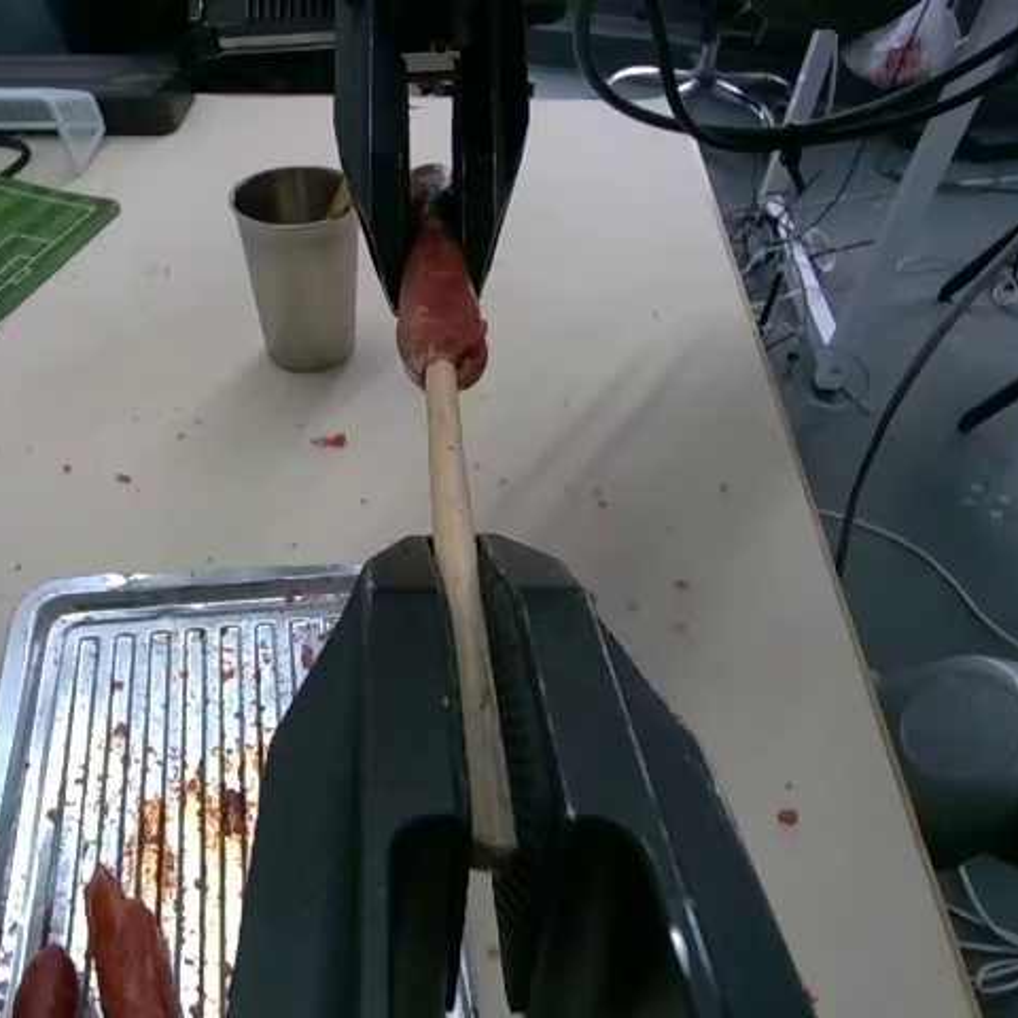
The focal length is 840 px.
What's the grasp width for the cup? 48 mm
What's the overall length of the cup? 94 mm
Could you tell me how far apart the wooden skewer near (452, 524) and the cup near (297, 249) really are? 296 mm
